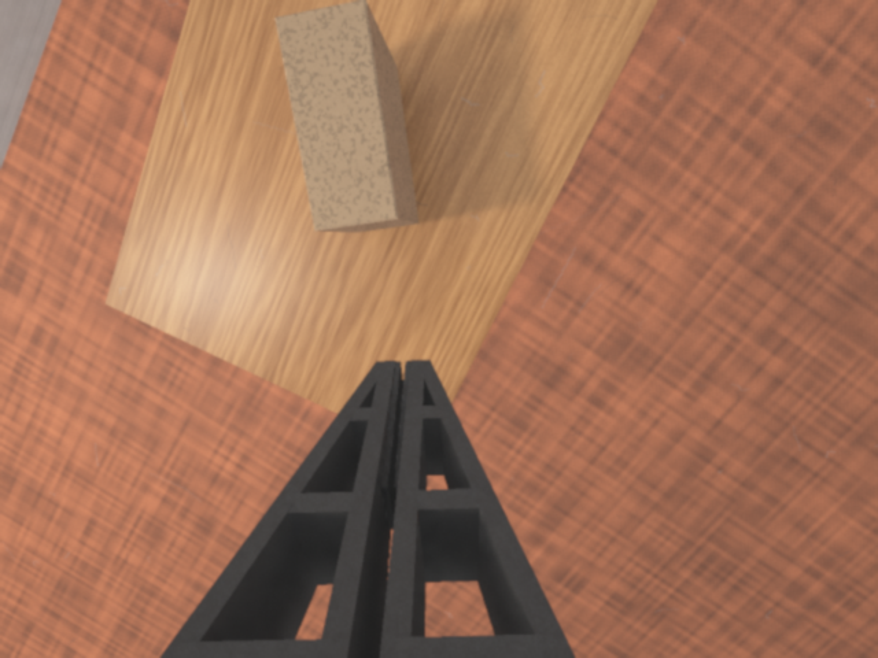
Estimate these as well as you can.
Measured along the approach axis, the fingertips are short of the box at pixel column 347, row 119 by 0.099 m.
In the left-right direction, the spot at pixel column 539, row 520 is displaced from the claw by 0.068 m to the right.
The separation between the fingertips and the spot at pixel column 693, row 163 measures 0.194 m.
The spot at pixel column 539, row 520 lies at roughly 0.257 m from the camera.
